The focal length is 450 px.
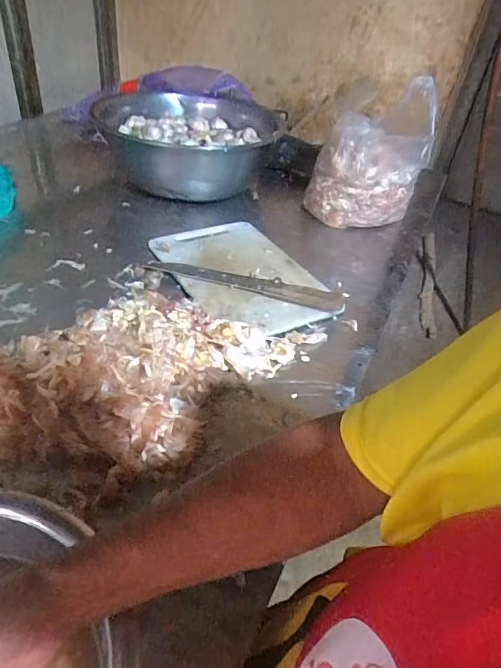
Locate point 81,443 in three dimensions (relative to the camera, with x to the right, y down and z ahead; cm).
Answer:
(-19.6, 12.7, 52.3)

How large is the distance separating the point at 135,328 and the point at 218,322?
12.6 centimetres

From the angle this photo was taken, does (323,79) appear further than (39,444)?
Yes

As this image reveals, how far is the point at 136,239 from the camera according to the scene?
88.5 cm

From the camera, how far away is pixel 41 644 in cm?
28.8

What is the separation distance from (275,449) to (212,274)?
1.735 ft

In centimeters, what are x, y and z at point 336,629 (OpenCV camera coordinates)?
(5.1, 17.5, 26.8)

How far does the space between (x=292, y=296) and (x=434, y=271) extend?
1558mm

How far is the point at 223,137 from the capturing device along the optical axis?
1098 mm

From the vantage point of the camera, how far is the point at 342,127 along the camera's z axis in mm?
1002

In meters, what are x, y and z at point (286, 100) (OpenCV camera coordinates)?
(0.122, -0.787, 1.527)

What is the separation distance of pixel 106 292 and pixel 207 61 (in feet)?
4.172

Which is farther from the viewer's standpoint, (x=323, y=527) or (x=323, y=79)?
(x=323, y=79)

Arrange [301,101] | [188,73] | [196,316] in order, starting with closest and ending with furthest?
[196,316]
[188,73]
[301,101]

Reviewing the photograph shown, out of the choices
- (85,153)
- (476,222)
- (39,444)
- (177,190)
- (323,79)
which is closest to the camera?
(39,444)

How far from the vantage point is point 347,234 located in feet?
3.396

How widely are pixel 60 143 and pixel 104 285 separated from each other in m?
0.735

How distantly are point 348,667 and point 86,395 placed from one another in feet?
1.334

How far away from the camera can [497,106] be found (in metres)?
1.909

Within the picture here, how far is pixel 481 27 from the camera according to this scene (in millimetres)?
1379

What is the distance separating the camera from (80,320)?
2.329 ft

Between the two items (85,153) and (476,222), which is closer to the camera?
(85,153)

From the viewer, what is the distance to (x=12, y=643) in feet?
0.888
